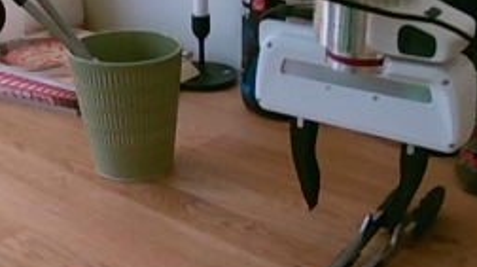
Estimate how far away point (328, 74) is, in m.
0.644
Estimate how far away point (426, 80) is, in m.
0.592
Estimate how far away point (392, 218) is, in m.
0.677
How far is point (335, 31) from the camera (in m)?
0.589
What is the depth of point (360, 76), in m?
0.627
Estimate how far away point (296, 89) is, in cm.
66.6
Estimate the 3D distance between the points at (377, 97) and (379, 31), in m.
0.065
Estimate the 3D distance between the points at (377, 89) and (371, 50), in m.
0.045
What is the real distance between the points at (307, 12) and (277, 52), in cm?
4.3
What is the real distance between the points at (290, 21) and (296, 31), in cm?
1.1
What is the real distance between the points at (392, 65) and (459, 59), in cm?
5.1
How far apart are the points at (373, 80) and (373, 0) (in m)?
0.074
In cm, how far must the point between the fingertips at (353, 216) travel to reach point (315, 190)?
4.5
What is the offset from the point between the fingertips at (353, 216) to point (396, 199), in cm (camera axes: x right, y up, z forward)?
3.2, 1.4, -4.9
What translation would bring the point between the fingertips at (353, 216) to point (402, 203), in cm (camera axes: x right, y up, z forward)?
3.6, 1.1, -5.1
